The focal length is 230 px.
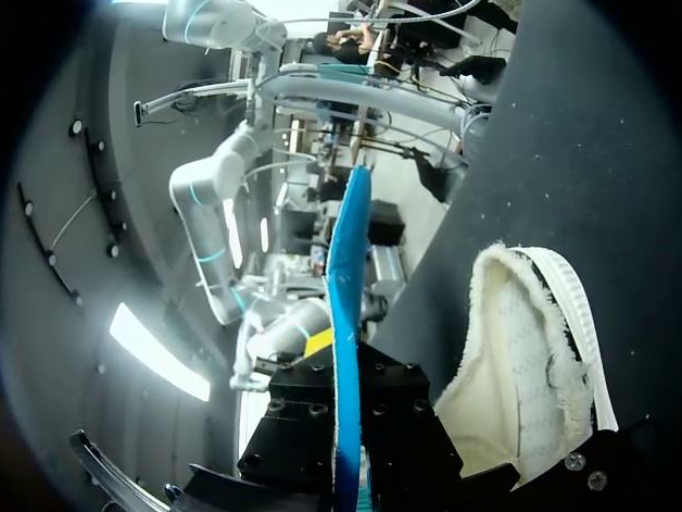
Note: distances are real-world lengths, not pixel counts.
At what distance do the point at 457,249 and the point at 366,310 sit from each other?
7.091ft

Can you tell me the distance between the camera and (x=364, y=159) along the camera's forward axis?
13.144 ft

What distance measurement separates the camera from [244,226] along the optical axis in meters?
5.049

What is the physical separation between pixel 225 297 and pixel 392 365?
0.559m

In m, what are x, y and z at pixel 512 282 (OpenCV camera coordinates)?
(0.128, 0.018, 0.137)

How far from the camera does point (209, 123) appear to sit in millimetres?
3049

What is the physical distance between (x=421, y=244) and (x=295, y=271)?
4.055 feet

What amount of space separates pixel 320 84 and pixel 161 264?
2.956 metres

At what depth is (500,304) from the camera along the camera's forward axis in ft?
0.473

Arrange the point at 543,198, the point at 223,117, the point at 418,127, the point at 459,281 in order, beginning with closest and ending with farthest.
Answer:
the point at 543,198
the point at 459,281
the point at 418,127
the point at 223,117

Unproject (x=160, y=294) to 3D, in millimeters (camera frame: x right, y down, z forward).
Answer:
(-2441, 476, 2349)

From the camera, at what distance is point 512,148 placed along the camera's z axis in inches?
5.94

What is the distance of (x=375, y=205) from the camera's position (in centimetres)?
238.7

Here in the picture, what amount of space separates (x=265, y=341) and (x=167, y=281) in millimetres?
3190

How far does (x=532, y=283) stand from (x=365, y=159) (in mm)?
4364

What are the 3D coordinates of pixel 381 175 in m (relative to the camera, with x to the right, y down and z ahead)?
(0.591, -1.191, 3.213)

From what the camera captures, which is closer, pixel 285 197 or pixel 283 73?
pixel 283 73

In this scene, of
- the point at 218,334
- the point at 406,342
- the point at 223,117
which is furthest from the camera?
the point at 218,334

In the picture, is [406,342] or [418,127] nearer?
[406,342]

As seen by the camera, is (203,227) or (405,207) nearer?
(203,227)

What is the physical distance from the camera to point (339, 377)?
7.2cm

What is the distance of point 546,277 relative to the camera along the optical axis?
9.0 cm

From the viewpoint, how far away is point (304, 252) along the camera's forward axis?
253.3 cm
